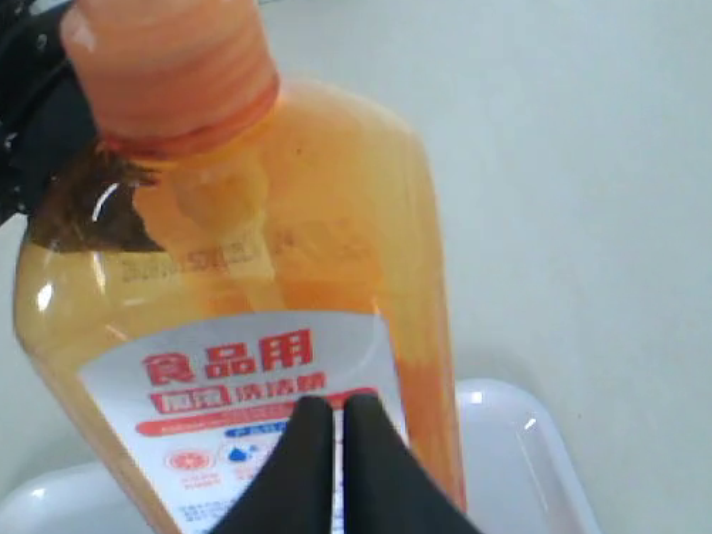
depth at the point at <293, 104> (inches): 5.8
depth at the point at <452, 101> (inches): 20.8
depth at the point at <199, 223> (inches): 5.2
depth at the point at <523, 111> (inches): 20.0
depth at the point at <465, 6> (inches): 25.0
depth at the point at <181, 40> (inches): 4.9
